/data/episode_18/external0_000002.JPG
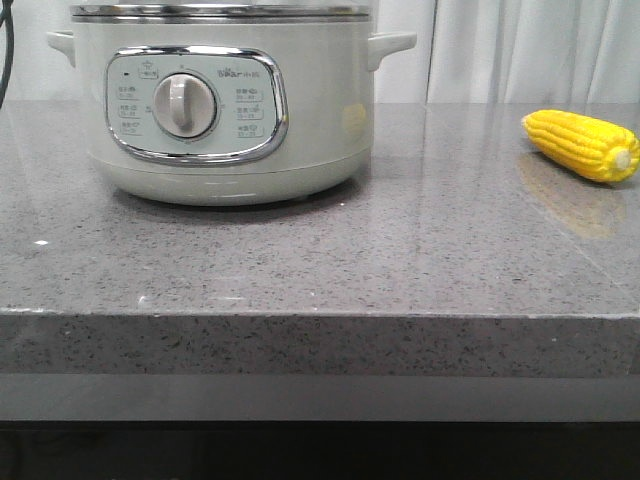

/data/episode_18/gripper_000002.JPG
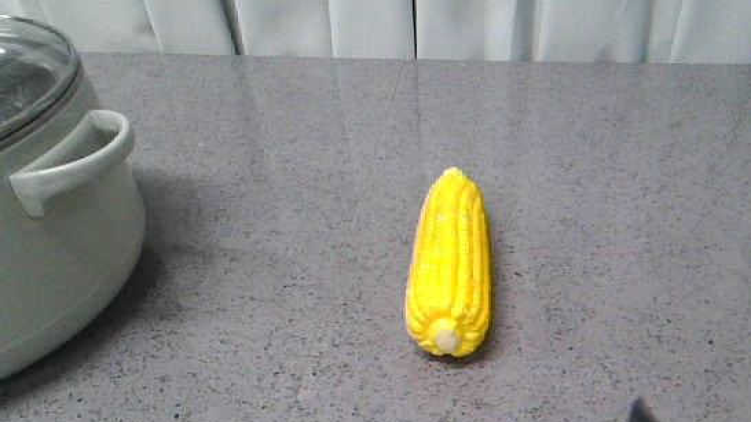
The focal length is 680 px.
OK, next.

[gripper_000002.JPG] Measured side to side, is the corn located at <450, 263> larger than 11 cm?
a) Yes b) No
b
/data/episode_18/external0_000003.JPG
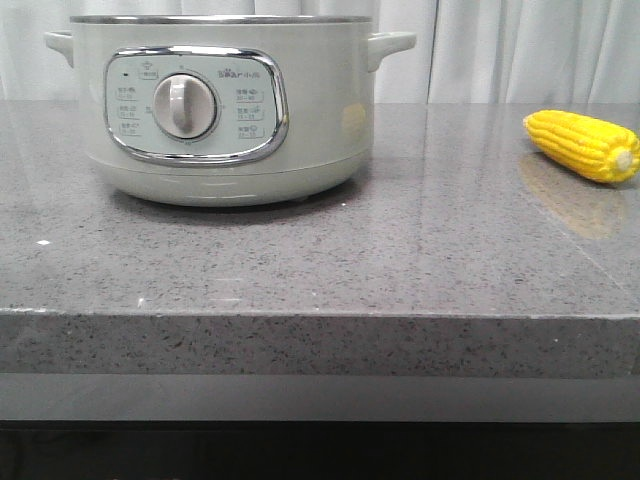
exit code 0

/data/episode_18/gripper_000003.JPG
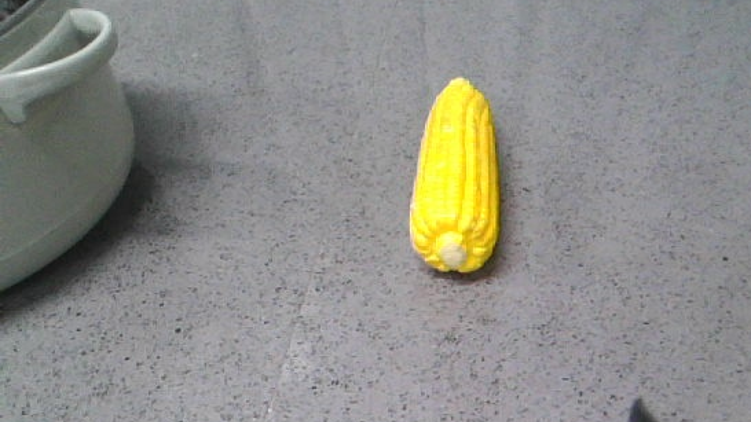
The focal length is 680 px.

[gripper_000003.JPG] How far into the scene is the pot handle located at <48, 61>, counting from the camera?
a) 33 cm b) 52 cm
a
